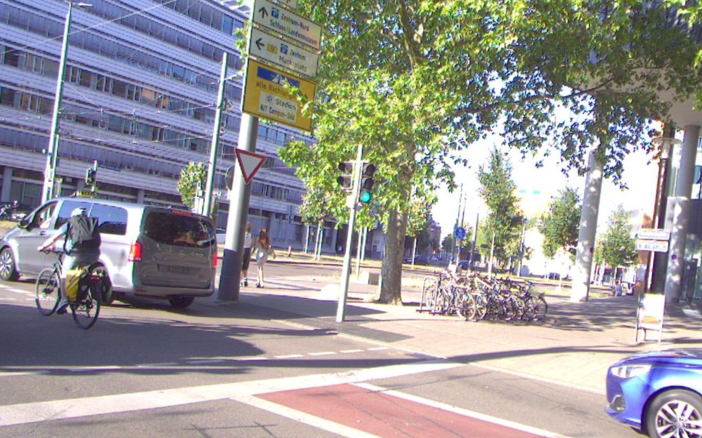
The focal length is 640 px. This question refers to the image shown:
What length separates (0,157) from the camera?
2307 inches

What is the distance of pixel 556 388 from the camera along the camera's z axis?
8.68 m

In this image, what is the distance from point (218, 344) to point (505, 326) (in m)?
8.04

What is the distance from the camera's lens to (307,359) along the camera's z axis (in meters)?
9.00

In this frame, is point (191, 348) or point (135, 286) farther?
point (135, 286)

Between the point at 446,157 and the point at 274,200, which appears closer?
the point at 446,157

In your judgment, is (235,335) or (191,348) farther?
(235,335)

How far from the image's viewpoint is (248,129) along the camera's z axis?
77631 millimetres

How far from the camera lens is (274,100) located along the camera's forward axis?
51.0ft

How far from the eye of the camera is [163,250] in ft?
38.6

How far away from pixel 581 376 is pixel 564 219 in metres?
35.7

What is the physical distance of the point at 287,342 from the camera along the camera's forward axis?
10568 millimetres

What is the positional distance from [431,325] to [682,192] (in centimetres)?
2550

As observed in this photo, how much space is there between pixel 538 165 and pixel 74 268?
12.2m

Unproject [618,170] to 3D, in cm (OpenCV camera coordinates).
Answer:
(833, -147, 1915)

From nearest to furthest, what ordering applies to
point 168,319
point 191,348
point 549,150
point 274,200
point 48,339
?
1. point 48,339
2. point 191,348
3. point 168,319
4. point 549,150
5. point 274,200

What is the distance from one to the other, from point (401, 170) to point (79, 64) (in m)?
54.4

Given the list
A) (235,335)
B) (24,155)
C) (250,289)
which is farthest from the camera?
(24,155)

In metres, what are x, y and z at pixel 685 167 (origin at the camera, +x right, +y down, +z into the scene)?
(18.22, -2.78, 33.09)

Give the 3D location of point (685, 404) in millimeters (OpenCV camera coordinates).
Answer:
(3239, 1729, 5753)

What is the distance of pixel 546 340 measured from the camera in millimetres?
13382

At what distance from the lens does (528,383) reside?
887 centimetres

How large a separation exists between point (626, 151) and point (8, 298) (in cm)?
1871
